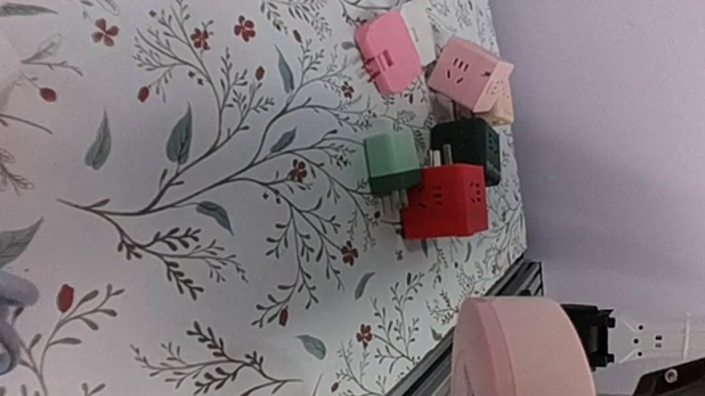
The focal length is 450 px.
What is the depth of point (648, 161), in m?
0.684
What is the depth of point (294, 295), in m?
0.269
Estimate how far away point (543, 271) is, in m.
0.804
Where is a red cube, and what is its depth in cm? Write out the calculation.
Position in the image: (447, 207)
Edges: (409, 203), (486, 198)
Span in pixels = √((486 - 409)² + (203 - 198)²) = 77 px
True span ≈ 6.9 cm
Distance from the camera = focal length × true span / span in pixels = 450 × 6.9 / 77 = 40.3 cm
